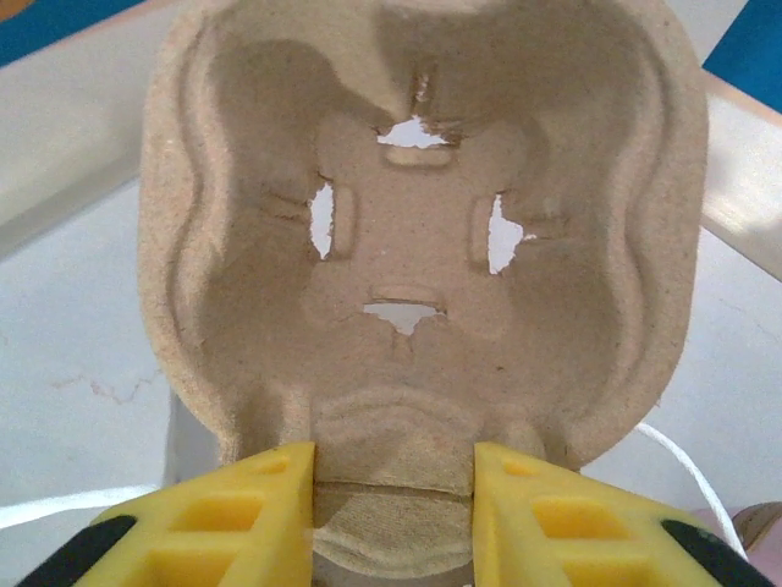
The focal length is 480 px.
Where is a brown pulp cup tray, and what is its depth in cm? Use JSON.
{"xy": [416, 245], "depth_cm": 12.1}
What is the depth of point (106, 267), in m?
0.47
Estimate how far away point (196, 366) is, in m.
0.09
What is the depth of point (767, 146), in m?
0.43
